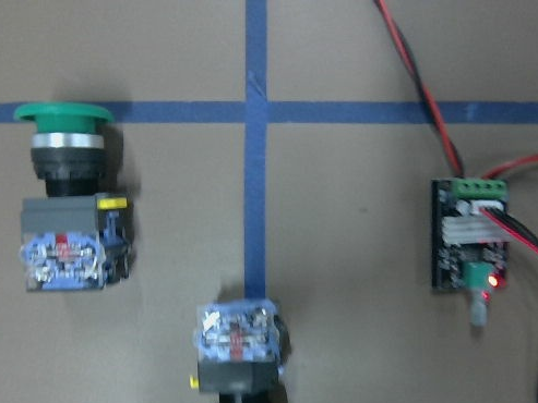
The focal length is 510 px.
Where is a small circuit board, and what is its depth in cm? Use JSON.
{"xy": [468, 245], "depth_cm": 23.0}
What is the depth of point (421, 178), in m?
0.235
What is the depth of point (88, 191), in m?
0.218
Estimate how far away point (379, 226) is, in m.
0.236
